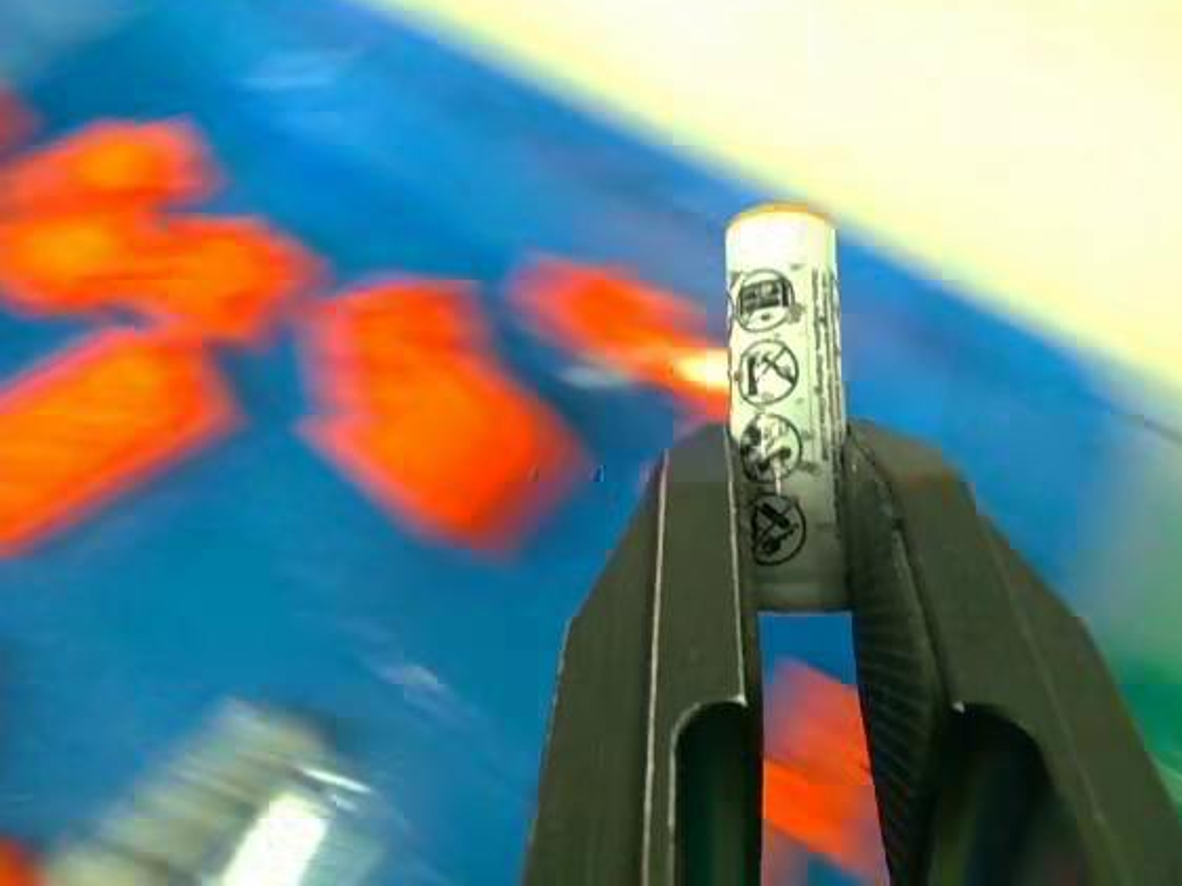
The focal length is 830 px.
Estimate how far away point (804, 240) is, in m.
0.10
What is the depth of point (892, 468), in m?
0.08
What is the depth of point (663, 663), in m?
0.06
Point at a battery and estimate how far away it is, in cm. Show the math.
Position in the image: (787, 396)
Endpoints: (782, 204), (792, 610)
Apparent size = √((792 - 782)² + (610 - 204)²) = 406 px
Actual size ≈ 4.9 cm
Depth = focal length · actual size / apparent size = 830 · 4.9 / 406 = 10.0 cm
